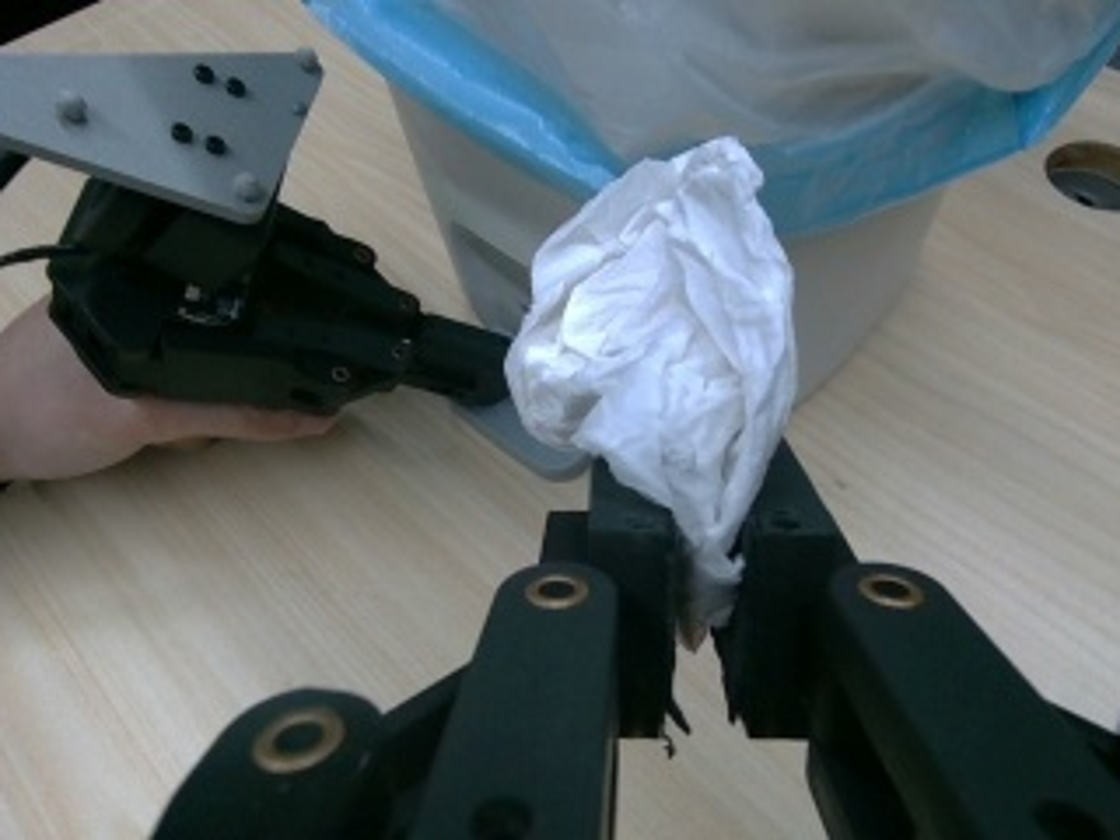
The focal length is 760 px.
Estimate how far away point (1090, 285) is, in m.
0.316
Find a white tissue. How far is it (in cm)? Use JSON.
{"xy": [656, 344], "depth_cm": 8.9}
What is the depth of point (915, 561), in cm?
25.5
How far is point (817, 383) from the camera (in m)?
0.286
